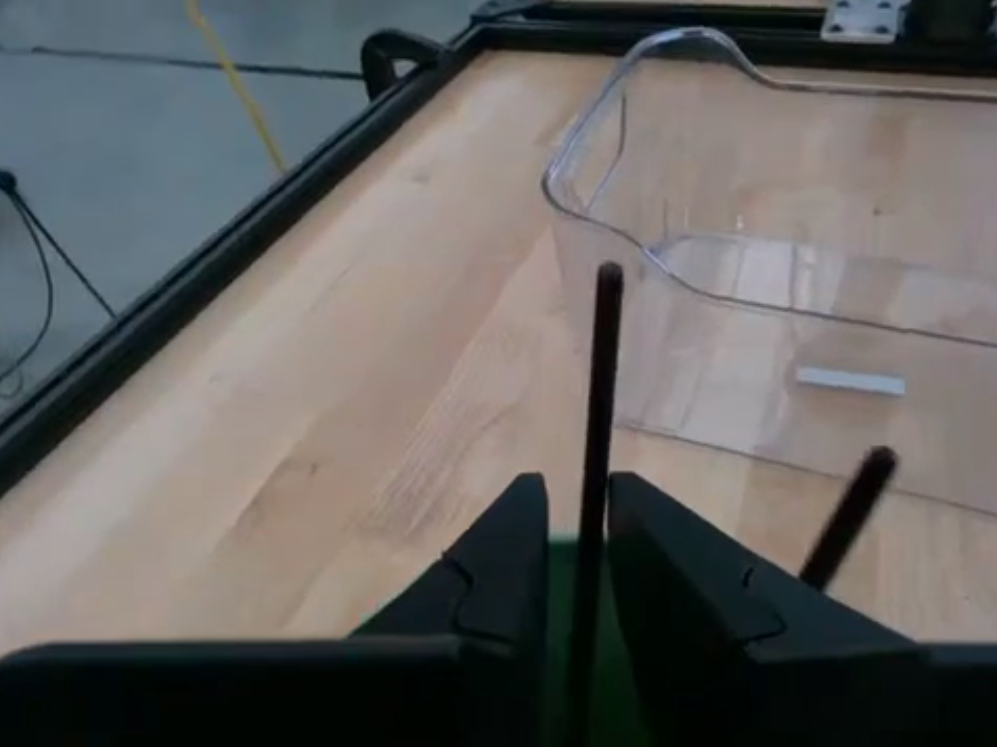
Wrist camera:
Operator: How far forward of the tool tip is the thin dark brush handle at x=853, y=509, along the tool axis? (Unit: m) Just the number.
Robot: 0.120
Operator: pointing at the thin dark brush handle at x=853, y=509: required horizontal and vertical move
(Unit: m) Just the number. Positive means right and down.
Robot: (0.116, 0.075)
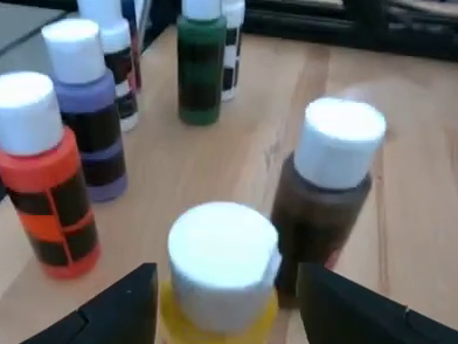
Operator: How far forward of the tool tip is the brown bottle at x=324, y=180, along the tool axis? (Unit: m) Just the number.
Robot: 0.029
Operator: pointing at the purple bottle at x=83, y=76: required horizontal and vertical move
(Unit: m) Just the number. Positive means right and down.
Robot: (-0.061, -0.053)
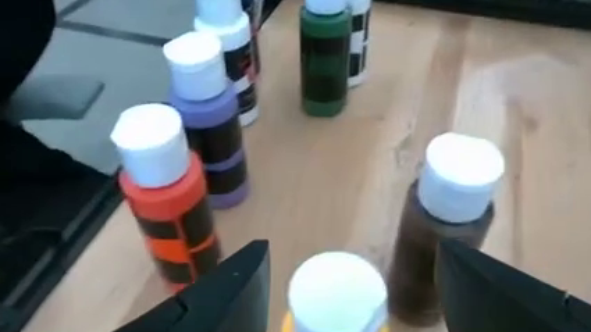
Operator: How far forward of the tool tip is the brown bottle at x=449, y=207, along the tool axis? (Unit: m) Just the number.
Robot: 0.047
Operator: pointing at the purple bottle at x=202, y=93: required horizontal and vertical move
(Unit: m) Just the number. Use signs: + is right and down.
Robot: (-0.060, -0.019)
